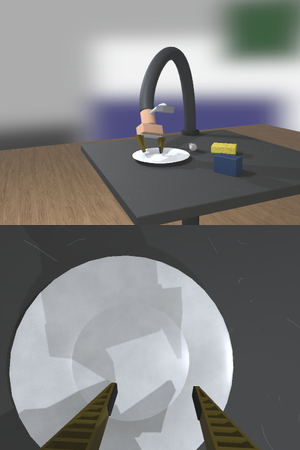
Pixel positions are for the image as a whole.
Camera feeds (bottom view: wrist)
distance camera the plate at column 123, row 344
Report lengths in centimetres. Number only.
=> 16.2
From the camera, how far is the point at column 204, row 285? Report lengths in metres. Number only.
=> 0.190
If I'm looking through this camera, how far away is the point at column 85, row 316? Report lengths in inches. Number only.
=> 6.2
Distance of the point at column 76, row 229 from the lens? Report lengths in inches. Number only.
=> 6.6
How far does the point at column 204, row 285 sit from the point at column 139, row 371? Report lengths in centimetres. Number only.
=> 12.7
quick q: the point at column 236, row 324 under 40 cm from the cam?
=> Yes.
